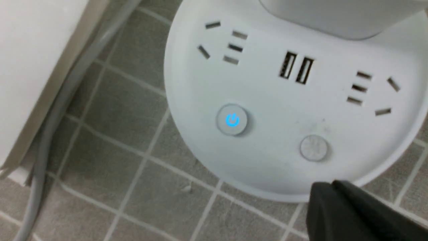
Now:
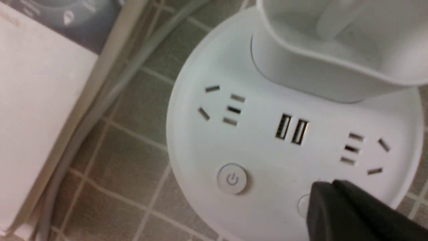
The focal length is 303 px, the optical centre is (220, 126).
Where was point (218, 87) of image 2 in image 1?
[218, 23]
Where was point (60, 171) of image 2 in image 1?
[55, 113]
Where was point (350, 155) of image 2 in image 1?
[358, 94]
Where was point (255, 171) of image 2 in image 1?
[257, 112]
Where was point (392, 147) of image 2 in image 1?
[402, 86]
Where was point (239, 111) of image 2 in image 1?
[241, 49]
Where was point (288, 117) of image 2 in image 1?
[293, 55]
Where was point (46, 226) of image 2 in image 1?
[43, 170]
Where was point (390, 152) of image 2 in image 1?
[400, 92]
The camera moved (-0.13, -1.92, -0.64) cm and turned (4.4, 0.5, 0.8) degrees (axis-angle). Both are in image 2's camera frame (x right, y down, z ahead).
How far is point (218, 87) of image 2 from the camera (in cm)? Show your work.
Match in image 1: (218, 23)
Lens distortion: small
With the camera's turn undone = (218, 23) rotated by (-4.4, -0.5, -0.8) degrees = (214, 48)
Shift in y = 48 − 87 = -39 px
Pixels from centre = 48 − 126 = -78 px
Depth = (focal length × move down − pixels from centre × move ahead) ÷ shift = (303 × (-1.92) − (-78) × (-0.64)) ÷ (-39) = (-581.76 − 49.92) ÷ (-39) = -631.68 ÷ (-39) = 16.2 cm
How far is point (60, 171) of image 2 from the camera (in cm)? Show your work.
Match in image 1: (55, 113)
Lens distortion: small
With the camera's turn undone = (55, 113) rotated by (-4.4, -0.5, -0.8) degrees = (52, 139)
Shift in y = 139 − 171 = -32 px
Pixels from centre = 139 − 126 = 13 px
Depth = (focal length × move down − pixels from centre × move ahead) ÷ shift = (303 × (-1.92) − 13 × (-0.64)) ÷ (-32) = (-581.76 − (-8.32)) ÷ (-32) = -573.44 ÷ (-32) = 17.9 cm
